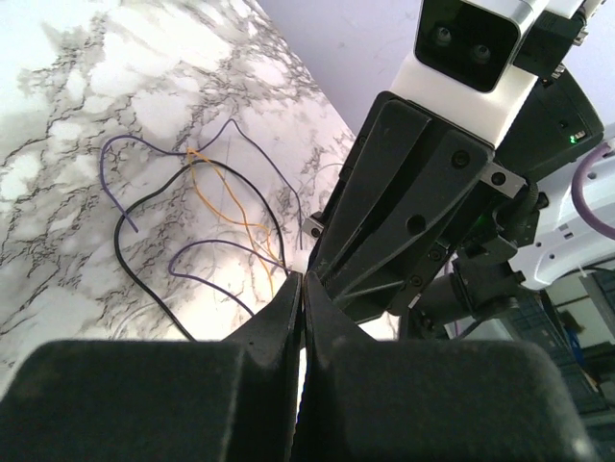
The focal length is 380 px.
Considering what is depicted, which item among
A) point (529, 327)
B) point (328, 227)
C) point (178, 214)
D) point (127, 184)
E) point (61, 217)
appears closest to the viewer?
point (328, 227)

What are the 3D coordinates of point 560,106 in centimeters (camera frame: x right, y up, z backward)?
(14.0, 7.0, -20.6)

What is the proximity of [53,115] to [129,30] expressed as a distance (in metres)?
0.141

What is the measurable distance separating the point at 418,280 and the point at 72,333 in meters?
0.178

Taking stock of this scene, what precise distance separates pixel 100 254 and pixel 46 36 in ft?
0.540

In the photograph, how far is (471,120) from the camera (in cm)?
15.3

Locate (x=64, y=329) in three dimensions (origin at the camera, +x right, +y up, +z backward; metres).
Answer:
(-0.120, -0.048, -0.184)

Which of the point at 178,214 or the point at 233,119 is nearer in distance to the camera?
the point at 178,214

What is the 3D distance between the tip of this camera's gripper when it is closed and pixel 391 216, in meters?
0.051

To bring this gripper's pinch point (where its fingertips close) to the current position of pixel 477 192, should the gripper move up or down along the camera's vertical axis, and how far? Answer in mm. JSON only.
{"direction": "up", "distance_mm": 37}

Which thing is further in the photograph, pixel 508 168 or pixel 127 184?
pixel 127 184

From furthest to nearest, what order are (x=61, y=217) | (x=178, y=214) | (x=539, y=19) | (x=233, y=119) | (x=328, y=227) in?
(x=233, y=119) > (x=178, y=214) > (x=61, y=217) > (x=328, y=227) > (x=539, y=19)

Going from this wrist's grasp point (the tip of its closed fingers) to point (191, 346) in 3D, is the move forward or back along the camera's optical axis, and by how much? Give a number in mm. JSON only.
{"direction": "back", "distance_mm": 116}

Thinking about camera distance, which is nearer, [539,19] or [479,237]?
[539,19]

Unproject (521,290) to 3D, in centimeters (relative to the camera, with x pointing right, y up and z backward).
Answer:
(24.2, -6.5, -42.1)

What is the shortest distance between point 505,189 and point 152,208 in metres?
0.217

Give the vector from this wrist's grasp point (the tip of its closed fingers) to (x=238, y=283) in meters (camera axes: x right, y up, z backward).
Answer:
(-0.046, -0.021, -0.140)

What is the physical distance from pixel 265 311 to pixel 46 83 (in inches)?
9.39

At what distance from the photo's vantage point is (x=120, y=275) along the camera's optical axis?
0.219 m

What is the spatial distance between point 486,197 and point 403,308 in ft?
0.238

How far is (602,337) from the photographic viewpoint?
8.333ft

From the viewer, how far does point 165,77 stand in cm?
33.6

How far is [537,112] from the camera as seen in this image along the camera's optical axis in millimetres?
211

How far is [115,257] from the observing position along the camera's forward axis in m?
0.222

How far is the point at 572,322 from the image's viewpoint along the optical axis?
8.507 ft

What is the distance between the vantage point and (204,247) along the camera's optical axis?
0.279m

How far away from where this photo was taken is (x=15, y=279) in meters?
0.178
